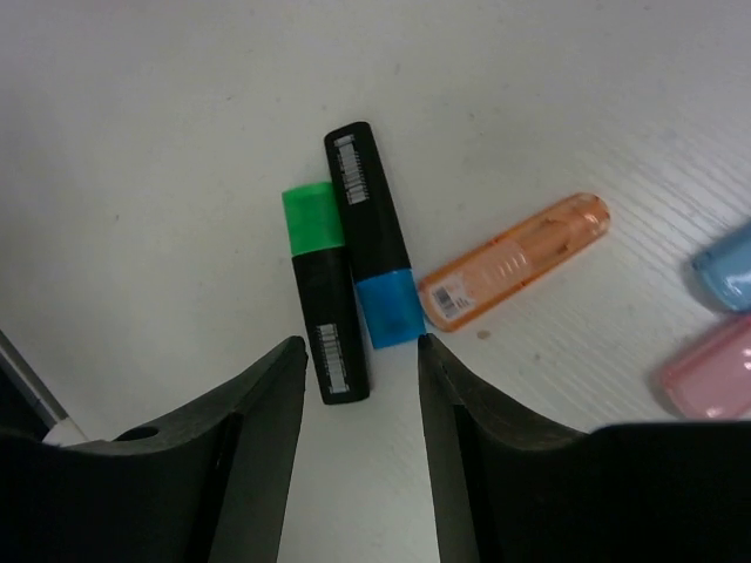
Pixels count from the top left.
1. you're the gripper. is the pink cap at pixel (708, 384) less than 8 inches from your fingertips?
Yes.
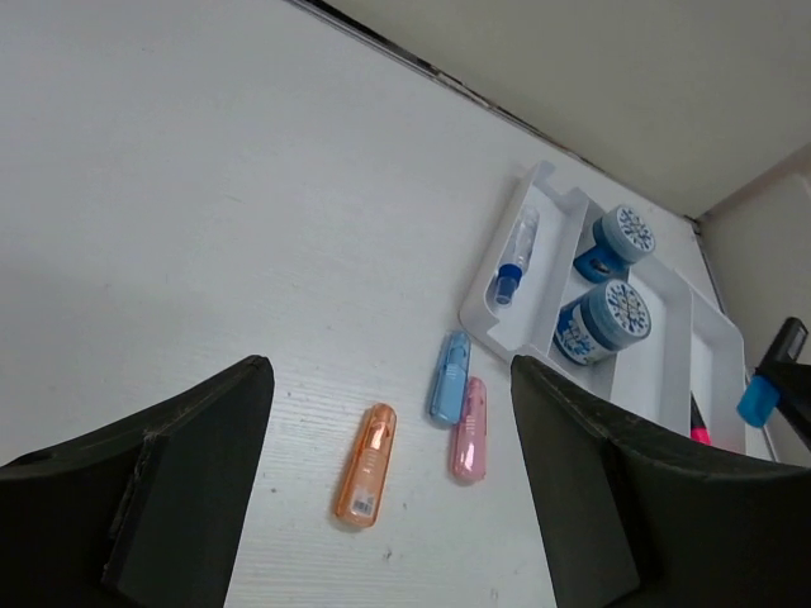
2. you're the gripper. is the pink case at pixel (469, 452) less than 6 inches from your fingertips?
No.
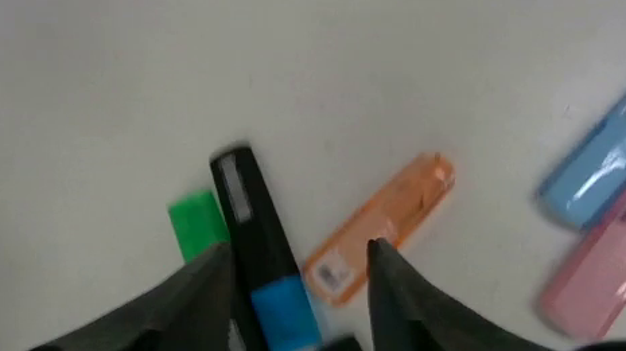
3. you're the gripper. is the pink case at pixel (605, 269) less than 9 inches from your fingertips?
Yes.
